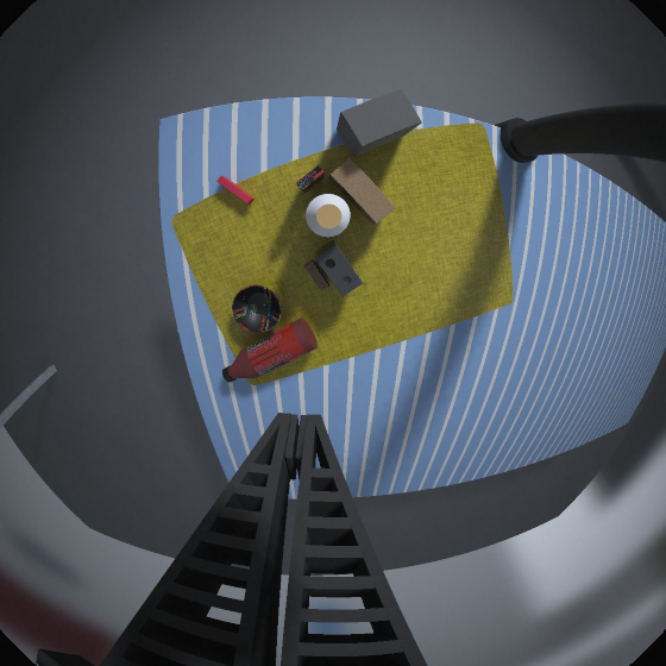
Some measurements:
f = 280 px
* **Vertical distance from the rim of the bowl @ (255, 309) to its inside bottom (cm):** 3.2
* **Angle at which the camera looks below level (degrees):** 64
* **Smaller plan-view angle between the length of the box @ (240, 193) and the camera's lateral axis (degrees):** 41
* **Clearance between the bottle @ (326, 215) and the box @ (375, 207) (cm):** 1.4
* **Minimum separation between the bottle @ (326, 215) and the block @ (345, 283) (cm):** 1.4
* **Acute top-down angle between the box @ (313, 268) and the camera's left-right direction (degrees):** 58
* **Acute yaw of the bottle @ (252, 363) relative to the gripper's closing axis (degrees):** 29
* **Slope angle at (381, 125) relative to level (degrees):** 0
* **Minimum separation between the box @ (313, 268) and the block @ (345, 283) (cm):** 1.0
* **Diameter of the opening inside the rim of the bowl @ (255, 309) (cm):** 8.1
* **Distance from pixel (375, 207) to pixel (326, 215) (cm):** 9.7
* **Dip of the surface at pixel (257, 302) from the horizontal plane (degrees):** 0
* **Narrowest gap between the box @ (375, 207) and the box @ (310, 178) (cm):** 0.8
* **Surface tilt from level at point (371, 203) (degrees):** 0
